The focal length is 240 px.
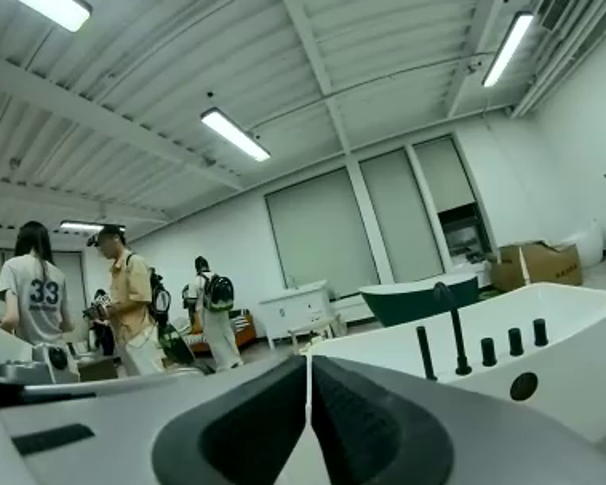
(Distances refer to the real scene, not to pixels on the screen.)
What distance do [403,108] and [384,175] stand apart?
3.612 ft

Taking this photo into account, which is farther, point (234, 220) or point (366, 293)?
point (234, 220)

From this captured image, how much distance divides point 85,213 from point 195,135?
7.630ft

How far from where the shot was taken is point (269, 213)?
14.220 feet

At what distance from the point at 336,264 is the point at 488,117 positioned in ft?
11.85

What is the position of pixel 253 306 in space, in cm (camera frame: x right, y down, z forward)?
(-89.2, 115.4, 424.6)

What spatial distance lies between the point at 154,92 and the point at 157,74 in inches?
8.62

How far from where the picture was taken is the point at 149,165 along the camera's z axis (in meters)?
2.90

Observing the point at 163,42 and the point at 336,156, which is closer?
the point at 163,42

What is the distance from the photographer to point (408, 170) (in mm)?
3632

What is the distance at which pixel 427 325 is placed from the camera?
126.9cm

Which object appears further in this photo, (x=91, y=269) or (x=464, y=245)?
(x=91, y=269)

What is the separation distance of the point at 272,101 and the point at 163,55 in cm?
124.9

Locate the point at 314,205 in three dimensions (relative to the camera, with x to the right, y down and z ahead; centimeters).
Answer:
(19.1, -63.0, 409.1)

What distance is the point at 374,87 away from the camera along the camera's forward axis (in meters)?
2.53

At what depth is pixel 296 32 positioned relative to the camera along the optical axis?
162.1 centimetres

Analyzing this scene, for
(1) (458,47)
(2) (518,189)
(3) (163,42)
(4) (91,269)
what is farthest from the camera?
(4) (91,269)

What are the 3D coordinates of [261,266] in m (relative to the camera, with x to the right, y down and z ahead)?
(-0.736, 0.428, 4.241)

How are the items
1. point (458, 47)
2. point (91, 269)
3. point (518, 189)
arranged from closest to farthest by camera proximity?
point (458, 47) < point (518, 189) < point (91, 269)

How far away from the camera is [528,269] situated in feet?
6.47

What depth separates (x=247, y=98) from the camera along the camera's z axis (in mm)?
2286

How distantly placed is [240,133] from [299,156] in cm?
165.5

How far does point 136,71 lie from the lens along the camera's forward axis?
1512 mm
